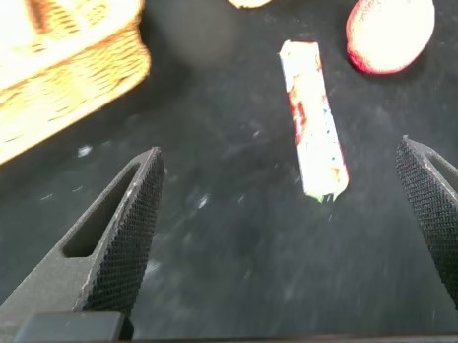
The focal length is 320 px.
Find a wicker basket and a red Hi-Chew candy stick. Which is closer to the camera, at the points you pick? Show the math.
Wicker basket: pixel (29, 91), depth ≈ 18.3 cm
Red Hi-Chew candy stick: pixel (322, 165), depth ≈ 23.5 cm
Compare the depths: 18.3 < 23.5
Closer to the camera: wicker basket
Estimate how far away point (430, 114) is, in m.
0.289
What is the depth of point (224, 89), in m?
0.261
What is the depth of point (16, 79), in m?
0.166
